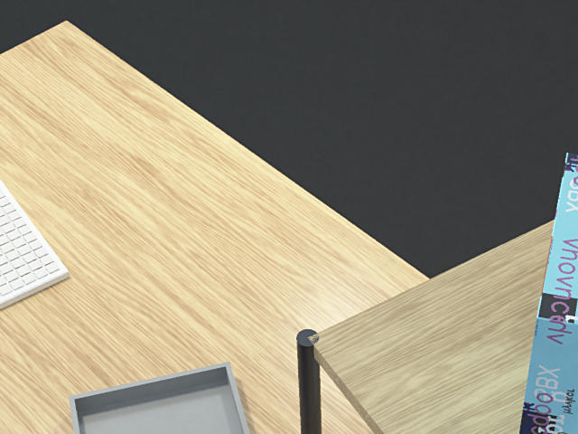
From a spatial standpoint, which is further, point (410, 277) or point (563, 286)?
point (410, 277)

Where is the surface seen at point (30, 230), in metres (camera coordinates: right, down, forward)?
(-0.390, 0.020, 1.934)

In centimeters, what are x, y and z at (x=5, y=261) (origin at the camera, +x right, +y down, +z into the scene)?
(-41.7, 6.6, 188.8)

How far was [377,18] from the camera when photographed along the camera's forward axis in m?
3.75

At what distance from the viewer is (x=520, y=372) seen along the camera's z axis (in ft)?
3.52

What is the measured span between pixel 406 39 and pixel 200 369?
213.2 cm

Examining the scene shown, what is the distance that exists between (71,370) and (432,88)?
1.96 meters

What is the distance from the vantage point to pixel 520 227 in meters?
3.12

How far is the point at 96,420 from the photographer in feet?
5.55

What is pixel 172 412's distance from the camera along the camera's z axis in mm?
1697

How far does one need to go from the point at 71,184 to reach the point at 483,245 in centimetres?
133.0

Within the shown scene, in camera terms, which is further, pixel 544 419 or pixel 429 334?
pixel 429 334

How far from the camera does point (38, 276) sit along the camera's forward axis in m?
1.86

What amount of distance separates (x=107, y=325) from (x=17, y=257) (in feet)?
0.62

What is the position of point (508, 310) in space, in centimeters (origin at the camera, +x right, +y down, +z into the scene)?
(19.3, 8.2, 112.3)

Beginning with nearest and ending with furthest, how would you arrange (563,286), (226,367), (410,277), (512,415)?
(563,286)
(512,415)
(226,367)
(410,277)

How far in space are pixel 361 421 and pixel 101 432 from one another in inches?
13.41

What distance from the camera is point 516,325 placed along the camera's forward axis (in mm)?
1110

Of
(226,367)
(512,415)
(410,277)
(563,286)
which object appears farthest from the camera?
(410,277)

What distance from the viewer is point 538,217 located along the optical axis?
10.293 ft

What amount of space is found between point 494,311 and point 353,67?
2.52 meters

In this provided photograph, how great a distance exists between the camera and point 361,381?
3.521ft
